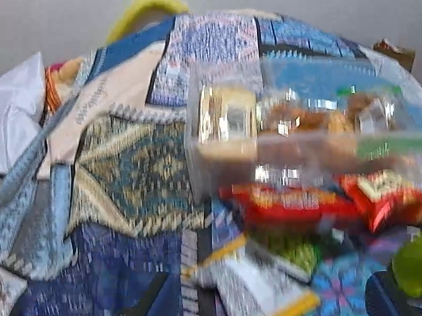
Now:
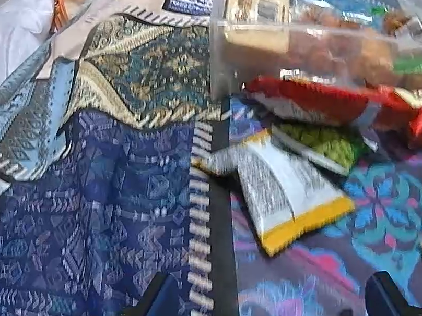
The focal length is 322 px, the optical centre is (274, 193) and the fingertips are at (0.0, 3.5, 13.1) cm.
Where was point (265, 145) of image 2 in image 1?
[239, 259]
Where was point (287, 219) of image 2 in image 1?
out of view
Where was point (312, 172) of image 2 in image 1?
[281, 278]
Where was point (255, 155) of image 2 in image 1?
[231, 271]
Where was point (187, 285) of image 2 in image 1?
out of view
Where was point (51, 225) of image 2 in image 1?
out of view
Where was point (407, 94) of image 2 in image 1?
[367, 185]
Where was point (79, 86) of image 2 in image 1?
[78, 195]
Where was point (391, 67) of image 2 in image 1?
[355, 153]
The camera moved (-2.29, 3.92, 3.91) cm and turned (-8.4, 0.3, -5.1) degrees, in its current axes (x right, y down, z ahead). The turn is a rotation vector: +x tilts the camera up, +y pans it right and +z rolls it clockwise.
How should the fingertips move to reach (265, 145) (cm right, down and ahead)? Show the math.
In image 1: (239, 259)
Lens distortion: small
With the camera's turn undone = (239, 259) rotated by (8.4, -0.3, 5.1) degrees = (234, 208)
Shift in y = 208 − 145 = 63 px
Pixels from centre = 208 − 193 = 15 px
Depth = (focal length × move down − pixels from centre × move ahead) ÷ shift = (322 × 3.92 − 15 × 3.91) ÷ 63 = (1262.24 − 58.65) ÷ 63 = 1203.59 ÷ 63 = 19.1 cm
Right of the camera = (x − centre x) × depth ÷ focal length = (265 − 274) × 19.1 ÷ 322 = -0.5 cm
Down from the camera = (y − centre y) × depth ÷ focal length = (145 − 193) × 19.1 ÷ 322 = -2.8 cm
From the fingertips = (right, down, depth) − fingertips = (-0.5, -2.8, 19.1) − (0.0, 3.5, 13.1) = (-0.5, -6.3, 6.0) cm
Between the fingers? no
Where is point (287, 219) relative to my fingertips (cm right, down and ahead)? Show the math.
In image 1: out of view, so can't triangulate
Estimated depth ≈ 16.5 cm
Right of the camera = (x − centre x) × depth ÷ focal length = (287 − 274) × 16.5 ÷ 322 = 0.7 cm
Down from the camera = (y − centre y) × depth ÷ focal length = (219 − 193) × 16.5 ÷ 322 = 1.3 cm
From the fingertips = (right, down, depth) − fingertips = (0.7, 1.3, 16.5) − (0.0, 3.5, 13.1) = (0.7, -2.2, 3.4) cm
Between the fingers? no
